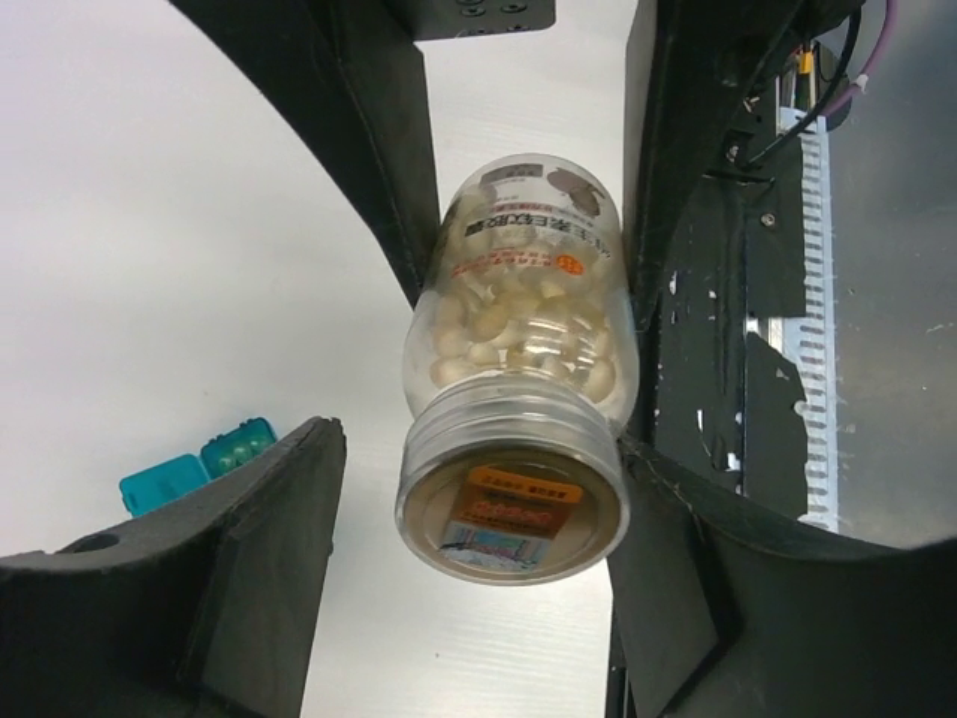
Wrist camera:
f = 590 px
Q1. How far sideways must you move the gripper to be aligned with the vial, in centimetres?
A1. 1.0 centimetres right.

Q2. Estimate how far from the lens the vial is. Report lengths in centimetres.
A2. Roughly 10.5 centimetres.

